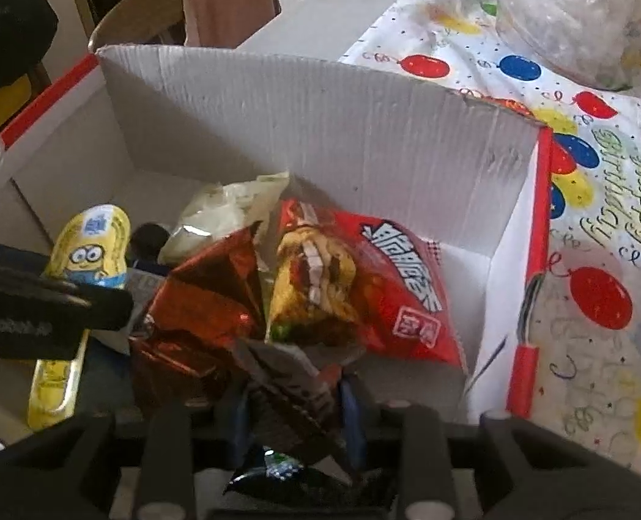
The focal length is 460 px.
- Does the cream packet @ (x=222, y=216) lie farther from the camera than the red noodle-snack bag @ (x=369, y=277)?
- Yes.
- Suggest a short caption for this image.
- Gripper over a box of snack packets
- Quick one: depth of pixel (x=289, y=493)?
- Approximately 16.4 cm.
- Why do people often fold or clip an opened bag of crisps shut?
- It keeps out air and moisture so the crisps stay crunchy for longer.
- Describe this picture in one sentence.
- A black gripper reaches into an open cardboard box with red edges that holds several colourful snack packets and wrappers, next to a table cover printed with balloons and birthday greetings.
